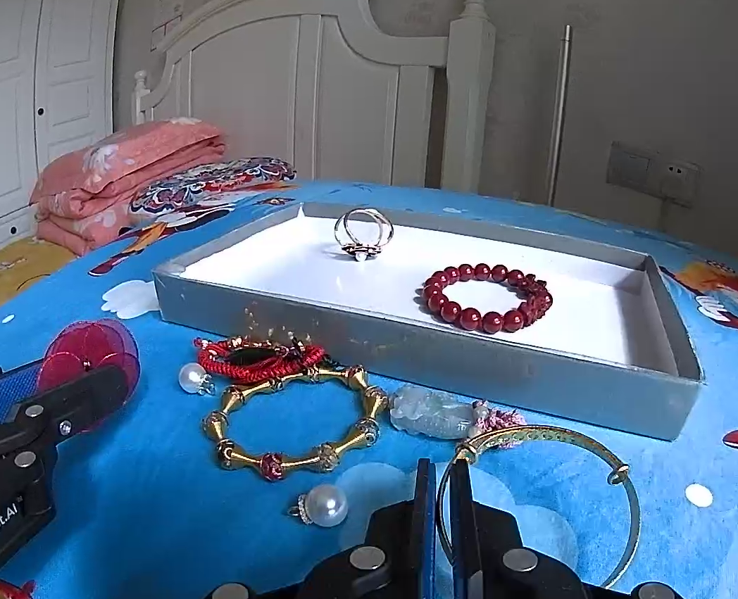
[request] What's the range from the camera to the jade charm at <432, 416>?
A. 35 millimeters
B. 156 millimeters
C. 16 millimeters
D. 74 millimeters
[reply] B.
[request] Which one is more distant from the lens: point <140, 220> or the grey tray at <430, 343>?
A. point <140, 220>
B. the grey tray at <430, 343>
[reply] A.
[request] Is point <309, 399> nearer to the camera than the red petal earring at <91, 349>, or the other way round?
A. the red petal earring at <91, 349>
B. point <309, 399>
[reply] A.
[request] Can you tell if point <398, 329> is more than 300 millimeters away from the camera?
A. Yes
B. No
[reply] B.
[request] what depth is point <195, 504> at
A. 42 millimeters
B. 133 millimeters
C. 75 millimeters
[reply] B.
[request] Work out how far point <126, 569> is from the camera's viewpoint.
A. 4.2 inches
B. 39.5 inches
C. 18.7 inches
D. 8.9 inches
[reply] A.
